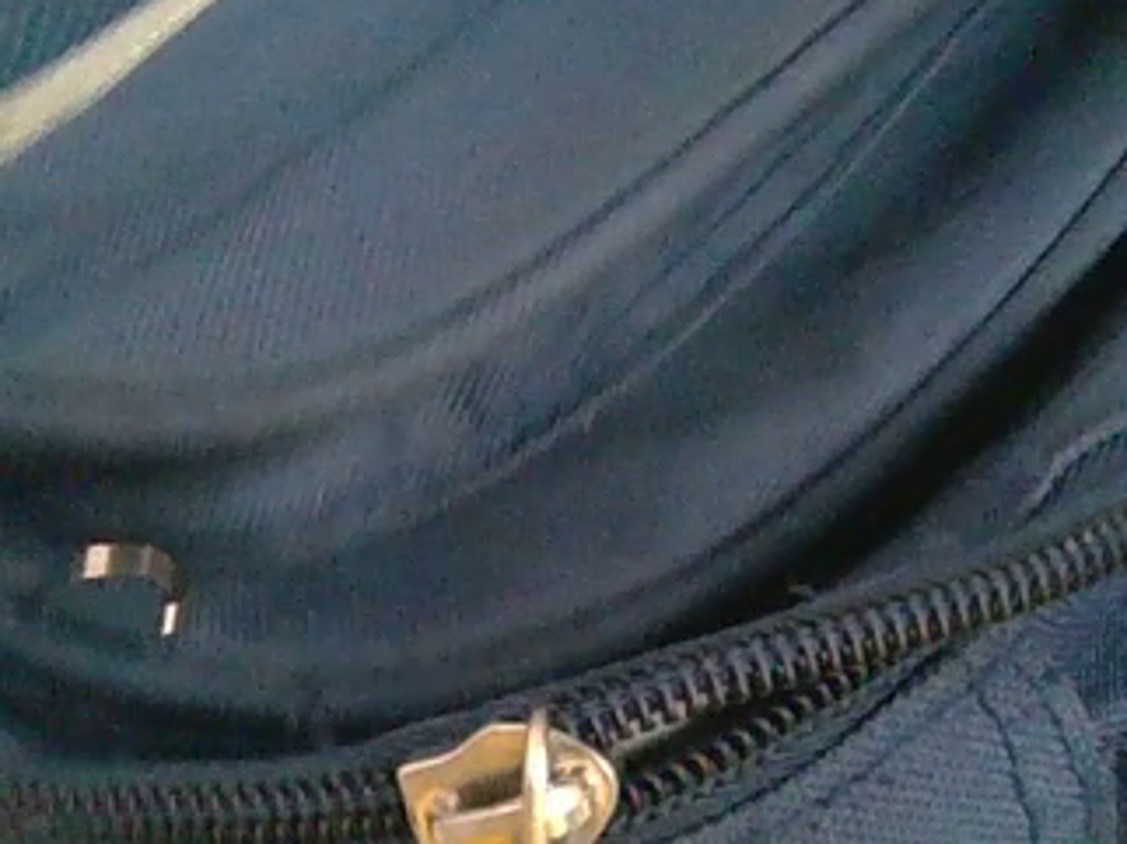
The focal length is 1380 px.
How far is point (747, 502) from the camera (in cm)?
11.8
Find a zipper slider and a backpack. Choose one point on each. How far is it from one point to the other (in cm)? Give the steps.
Zipper slider: pixel (470, 796), depth ≈ 8.3 cm
Backpack: pixel (152, 288), depth ≈ 12.3 cm
Gap across the image ≈ 4.9 cm
Depth gap = 12.3 − 8.3 = 4.0 cm
Straight-line distance = √(gap across the image² + depth gap²) = √(4.9² + 4.0²) = 6.3 cm
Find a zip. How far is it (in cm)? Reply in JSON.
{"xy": [750, 681], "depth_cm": 9.5}
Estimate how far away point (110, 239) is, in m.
0.126
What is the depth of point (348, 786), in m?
0.100
